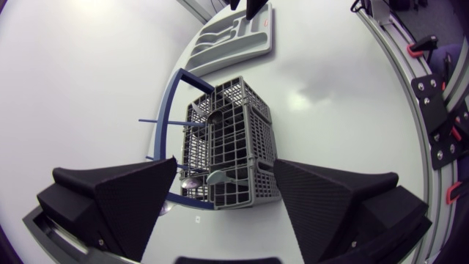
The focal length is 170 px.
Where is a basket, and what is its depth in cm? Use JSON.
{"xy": [230, 147], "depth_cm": 25.6}
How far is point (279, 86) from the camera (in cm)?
37.9
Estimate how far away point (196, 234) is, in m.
0.351
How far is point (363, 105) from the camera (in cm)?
23.8
